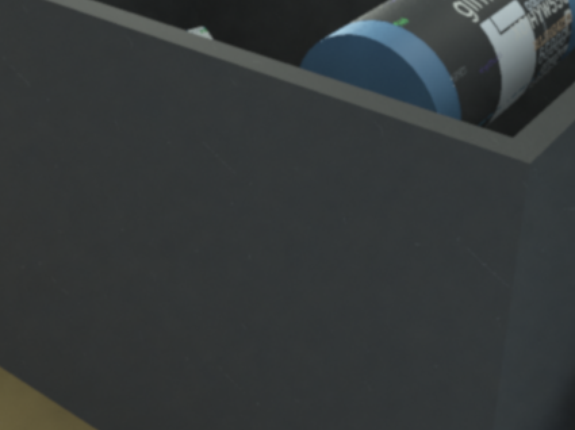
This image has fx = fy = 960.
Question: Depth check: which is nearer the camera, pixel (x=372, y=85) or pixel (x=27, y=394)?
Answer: pixel (x=372, y=85)

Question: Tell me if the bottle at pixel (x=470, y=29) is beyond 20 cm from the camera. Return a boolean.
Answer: true

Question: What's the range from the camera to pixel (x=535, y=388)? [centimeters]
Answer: 32.5

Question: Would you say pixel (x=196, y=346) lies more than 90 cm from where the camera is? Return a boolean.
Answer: false

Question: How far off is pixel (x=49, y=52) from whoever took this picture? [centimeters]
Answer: 35.2

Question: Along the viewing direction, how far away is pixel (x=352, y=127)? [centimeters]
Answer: 27.7

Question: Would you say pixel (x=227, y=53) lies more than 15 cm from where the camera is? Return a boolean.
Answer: true

